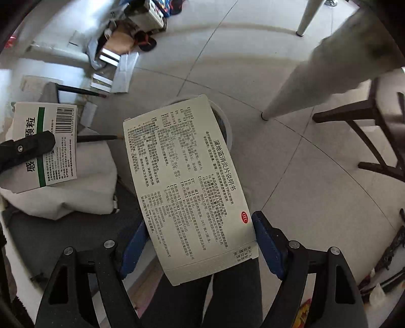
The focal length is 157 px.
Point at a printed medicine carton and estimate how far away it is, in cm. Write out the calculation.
Position in the image: (187, 182)
Opposite edges: (139, 206), (237, 174)
Size in the image = √((237 − 139)² + (206 − 174)²) = 103 px
Actual size ≈ 7.4 cm
Distance from the camera = focal length × actual size / size in the image = 157 × 7.4 / 103 = 11.3 cm
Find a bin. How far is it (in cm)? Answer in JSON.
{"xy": [226, 126], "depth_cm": 40.8}
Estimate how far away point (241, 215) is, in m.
0.107
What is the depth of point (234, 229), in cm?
10.5
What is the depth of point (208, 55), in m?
0.605
